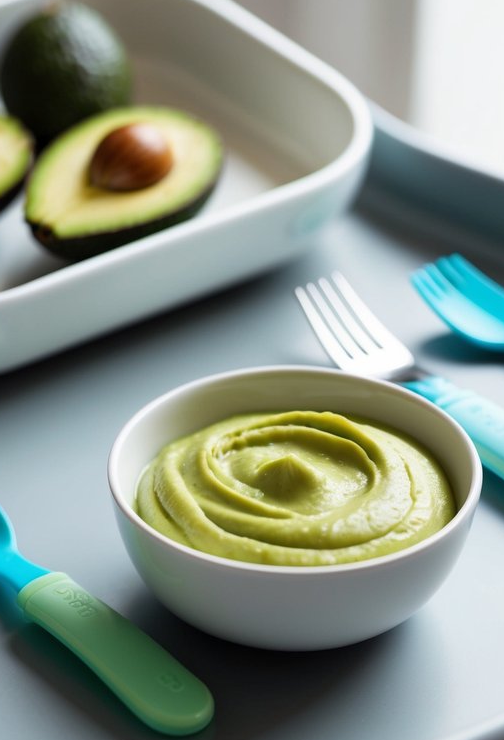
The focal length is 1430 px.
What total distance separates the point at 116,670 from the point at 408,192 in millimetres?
478

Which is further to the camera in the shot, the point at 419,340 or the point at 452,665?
the point at 419,340

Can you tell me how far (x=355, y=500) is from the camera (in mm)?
597

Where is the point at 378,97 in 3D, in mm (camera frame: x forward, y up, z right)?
(1490, 281, 131)

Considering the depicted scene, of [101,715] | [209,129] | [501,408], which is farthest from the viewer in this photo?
[209,129]

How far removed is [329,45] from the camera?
4.74ft

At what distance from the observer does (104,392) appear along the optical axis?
0.80 m

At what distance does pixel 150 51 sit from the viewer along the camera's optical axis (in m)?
1.10

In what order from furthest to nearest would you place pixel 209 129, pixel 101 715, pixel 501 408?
pixel 209 129
pixel 501 408
pixel 101 715

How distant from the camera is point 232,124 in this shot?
103 cm

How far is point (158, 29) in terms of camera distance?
3.57 ft

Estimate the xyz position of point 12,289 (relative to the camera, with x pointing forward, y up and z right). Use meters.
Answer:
(0.84, 0.05, -0.14)

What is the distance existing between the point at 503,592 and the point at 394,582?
3.7 inches

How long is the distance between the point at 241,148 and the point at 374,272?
0.54 feet

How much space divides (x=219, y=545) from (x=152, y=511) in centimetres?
4

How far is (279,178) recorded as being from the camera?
3.20ft

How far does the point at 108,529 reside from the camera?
27.2 inches

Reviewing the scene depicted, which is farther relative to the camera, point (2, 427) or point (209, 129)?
point (209, 129)

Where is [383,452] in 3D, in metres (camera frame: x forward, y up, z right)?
(0.62, -0.04, 0.06)

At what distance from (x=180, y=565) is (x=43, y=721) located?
85 mm

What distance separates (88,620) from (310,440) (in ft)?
0.41

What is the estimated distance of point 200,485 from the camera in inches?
24.0

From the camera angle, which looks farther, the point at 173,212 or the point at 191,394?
the point at 173,212
